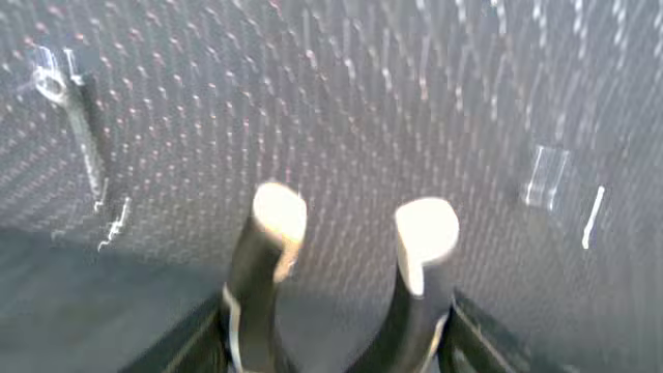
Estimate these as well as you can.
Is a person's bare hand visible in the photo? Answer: No, none is visible.
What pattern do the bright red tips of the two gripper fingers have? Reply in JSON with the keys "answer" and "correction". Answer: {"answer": null, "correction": "The fingertips aren't bright red; they are pale, whitish to cream."}
Point <348, 189> is it farther from camera than point <481, 115>? (Y/N) Answer: Y.
Estimate the distance that separates the spot seen at <589, 219> and the spot seen at <342, 94>. (Unit: cm) Roughly is fine. Answer: About 26 cm.
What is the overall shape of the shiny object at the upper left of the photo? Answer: Long and thin, with a wider, rounded top end
is the spot seen at <589, 219> closer than 21 cm to the camera
(Y/N) Answer: N.
What's the spatial distance between point <481, 115> and the spot seen at <77, 116> in cm? Roughly is fine. Answer: It's about 32 cm.
